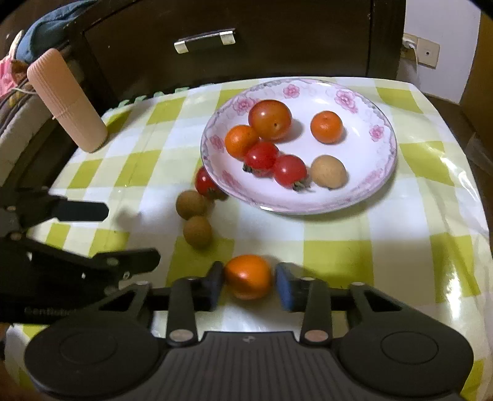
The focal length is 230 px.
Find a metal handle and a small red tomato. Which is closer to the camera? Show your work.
Metal handle: at (218, 38), depth ≈ 24.3 cm
Small red tomato: at (290, 169), depth ≈ 18.2 cm
Depths: 18.2 < 24.3
Closer to the camera: small red tomato
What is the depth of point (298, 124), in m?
0.234
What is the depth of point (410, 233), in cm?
15.6
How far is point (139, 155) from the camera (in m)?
0.274
